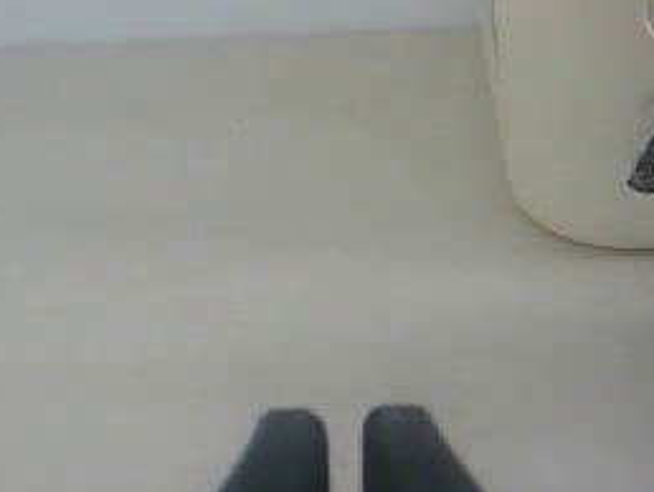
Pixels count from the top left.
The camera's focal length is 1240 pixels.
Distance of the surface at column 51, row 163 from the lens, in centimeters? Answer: Roughly 58.7 centimeters.
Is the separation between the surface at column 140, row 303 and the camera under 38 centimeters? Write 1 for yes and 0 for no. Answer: 0
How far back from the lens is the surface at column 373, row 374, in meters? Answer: The surface at column 373, row 374 sits about 0.436 meters away.
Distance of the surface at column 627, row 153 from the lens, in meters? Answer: Looks like 0.457 meters.
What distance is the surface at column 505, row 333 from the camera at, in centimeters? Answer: I'd say 45.0 centimeters.
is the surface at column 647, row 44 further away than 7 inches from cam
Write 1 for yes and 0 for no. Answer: 1
